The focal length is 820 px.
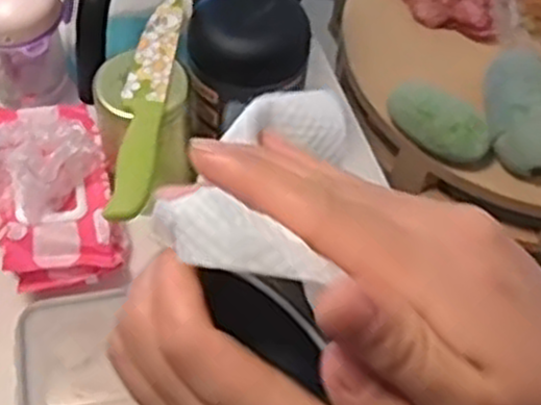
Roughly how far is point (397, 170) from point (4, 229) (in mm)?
715

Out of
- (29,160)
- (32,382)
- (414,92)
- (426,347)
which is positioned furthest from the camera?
(414,92)

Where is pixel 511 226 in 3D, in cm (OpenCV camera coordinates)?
(34.1, 3.0, 125.3)

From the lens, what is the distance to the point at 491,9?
1.320 metres

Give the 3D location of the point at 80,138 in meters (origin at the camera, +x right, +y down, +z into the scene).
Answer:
(-0.174, -0.057, 0.733)

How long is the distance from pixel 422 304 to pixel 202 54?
1.618ft

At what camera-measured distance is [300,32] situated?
72.2cm

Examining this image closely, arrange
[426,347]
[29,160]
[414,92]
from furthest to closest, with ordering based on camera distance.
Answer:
[414,92]
[29,160]
[426,347]

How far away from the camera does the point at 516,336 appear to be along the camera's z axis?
237 mm

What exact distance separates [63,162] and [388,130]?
2.093ft

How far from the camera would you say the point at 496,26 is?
129.8 centimetres

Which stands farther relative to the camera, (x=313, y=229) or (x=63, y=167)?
(x=63, y=167)

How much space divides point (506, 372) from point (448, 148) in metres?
0.908

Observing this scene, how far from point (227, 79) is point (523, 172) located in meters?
0.583

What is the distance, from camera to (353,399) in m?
0.238

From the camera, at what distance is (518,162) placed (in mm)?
1134

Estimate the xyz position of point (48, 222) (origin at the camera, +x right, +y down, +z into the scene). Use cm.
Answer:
(-19.5, 1.8, 70.5)

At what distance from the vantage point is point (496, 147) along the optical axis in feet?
3.727

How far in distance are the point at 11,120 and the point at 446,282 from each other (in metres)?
0.601

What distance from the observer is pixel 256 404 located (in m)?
0.249

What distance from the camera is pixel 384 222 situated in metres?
0.246

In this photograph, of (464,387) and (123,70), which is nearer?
(464,387)

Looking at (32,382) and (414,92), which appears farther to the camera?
(414,92)
